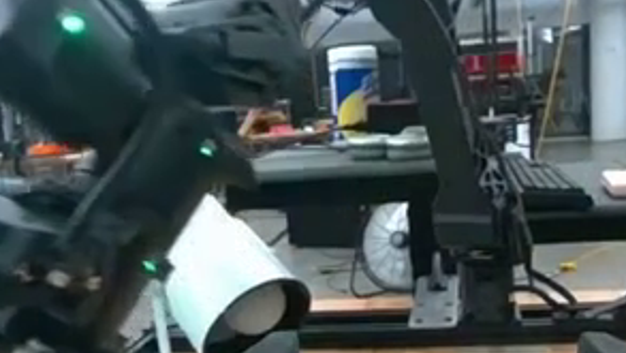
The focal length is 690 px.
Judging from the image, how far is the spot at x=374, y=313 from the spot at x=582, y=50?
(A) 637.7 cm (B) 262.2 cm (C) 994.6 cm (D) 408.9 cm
D

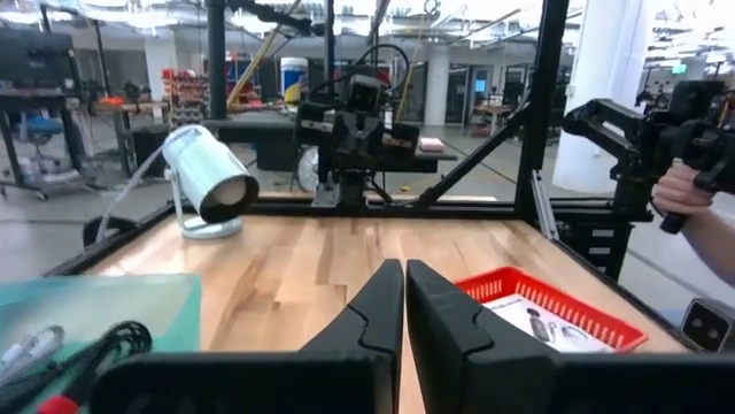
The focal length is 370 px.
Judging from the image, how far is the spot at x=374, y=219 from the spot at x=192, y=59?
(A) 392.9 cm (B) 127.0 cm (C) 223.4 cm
A

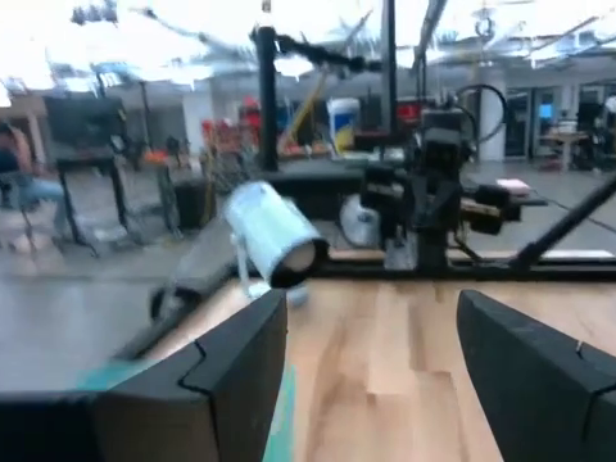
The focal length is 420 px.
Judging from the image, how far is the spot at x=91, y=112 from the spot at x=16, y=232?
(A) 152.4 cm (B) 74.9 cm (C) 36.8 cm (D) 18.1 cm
A

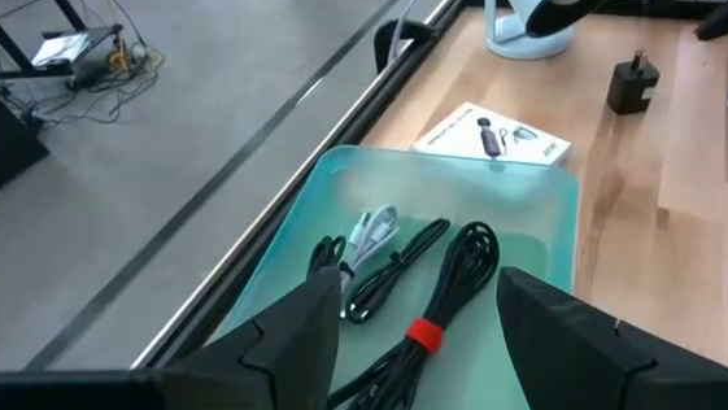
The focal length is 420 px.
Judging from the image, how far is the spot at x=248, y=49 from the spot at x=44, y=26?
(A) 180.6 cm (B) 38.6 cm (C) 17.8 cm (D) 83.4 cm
A

